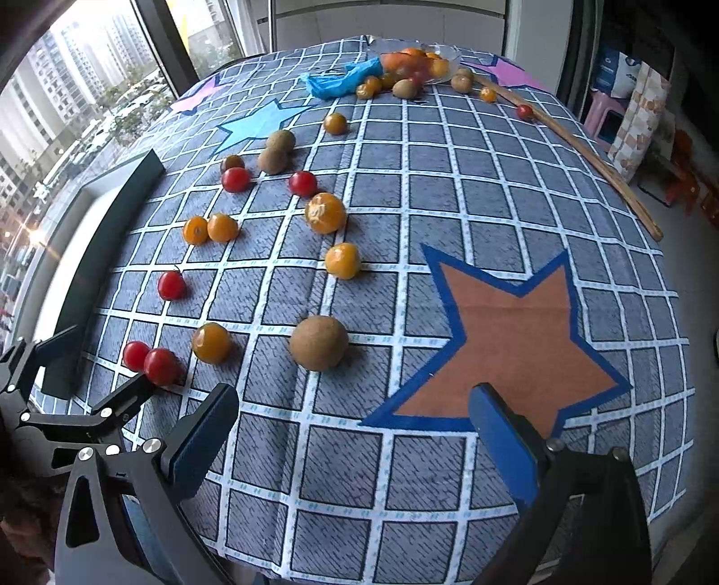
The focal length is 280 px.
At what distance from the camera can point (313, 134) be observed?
0.224m

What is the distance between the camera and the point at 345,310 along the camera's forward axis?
14.5 centimetres

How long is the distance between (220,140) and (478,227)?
0.959 ft

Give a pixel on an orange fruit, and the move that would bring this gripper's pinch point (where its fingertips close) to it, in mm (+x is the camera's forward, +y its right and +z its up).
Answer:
(211, 343), offset (1, -75, 18)

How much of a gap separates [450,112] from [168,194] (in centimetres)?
30.6

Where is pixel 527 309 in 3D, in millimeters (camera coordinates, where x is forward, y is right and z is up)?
(133, 98, -1)

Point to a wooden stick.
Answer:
(580, 149)

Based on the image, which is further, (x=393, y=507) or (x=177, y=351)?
(x=177, y=351)

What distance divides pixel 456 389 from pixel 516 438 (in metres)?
0.054

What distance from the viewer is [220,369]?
13.9 centimetres

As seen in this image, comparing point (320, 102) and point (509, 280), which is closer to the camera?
point (509, 280)

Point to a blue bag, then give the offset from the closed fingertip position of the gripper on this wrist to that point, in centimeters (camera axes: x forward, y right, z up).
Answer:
(335, 83), offset (11.2, -2.1, 29.2)

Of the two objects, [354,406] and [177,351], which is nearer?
[354,406]

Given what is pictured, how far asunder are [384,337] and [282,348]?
0.174ft

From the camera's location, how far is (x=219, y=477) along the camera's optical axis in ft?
0.369

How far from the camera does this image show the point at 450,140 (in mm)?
202

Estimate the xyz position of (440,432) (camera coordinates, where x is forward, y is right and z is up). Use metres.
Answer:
(0.113, 0.040, -0.057)

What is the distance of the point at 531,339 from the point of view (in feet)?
0.412

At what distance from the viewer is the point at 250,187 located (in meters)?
0.201

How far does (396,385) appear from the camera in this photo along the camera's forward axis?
0.126 m

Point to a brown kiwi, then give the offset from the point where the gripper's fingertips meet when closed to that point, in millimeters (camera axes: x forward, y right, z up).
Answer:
(318, 343), offset (-9, -16, 21)
